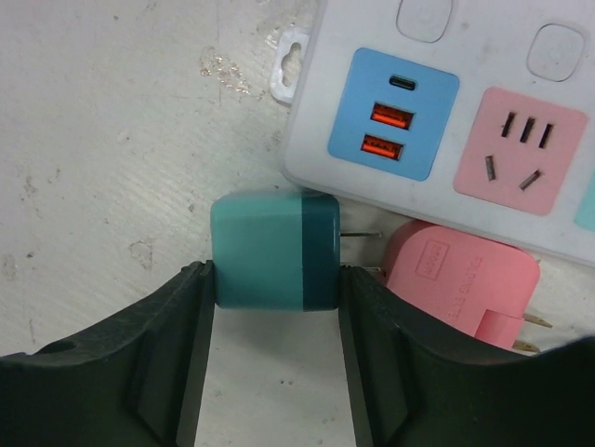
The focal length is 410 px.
**What's farther from the viewpoint: point (124, 412) or point (315, 334)? Reply in plain English.**
Comparing point (315, 334) and point (124, 412), the more distant object is point (315, 334).

**Judging from the image, how far is point (124, 412) from point (378, 54)? Reply in plain English.**
The distance separating point (124, 412) and point (378, 54) is roughly 11.4 centimetres.

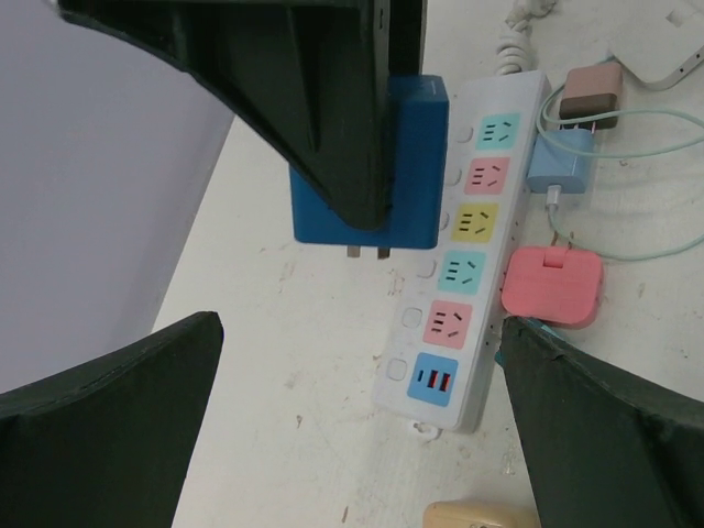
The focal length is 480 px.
**What's farther from the viewpoint: point (550, 495) or point (502, 141)? Reply in plain English.**
Comparing point (502, 141) and point (550, 495), the more distant object is point (502, 141).

**Judging from the image, how far is point (397, 473) from point (398, 334)? Reply in plain English.**
The distance separating point (397, 473) and point (398, 334) is roughly 10.6 centimetres.

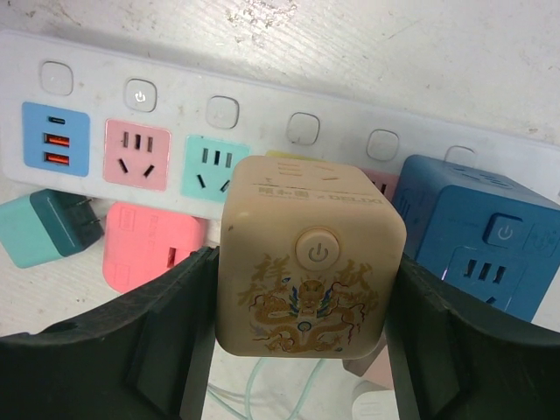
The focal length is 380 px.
**What's farther from the viewpoint: point (331, 32) or point (549, 248)? Reply in plain English.**
Comparing point (549, 248) and point (331, 32), the more distant object is point (331, 32).

**Judging from the image, how far is point (465, 59) from point (514, 205)? Reply in plain English.**
The distance separating point (465, 59) and point (514, 205) is roughly 10.7 centimetres.

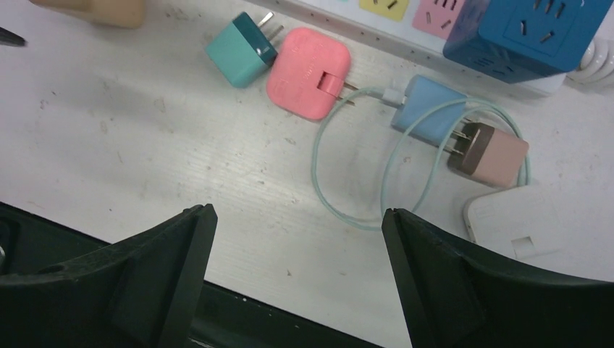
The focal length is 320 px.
**Judging from the image, how far is point (322, 22) from point (265, 146)? Reply in plain English.**
The distance separating point (322, 22) and point (265, 146) is roughly 11.3 centimetres.

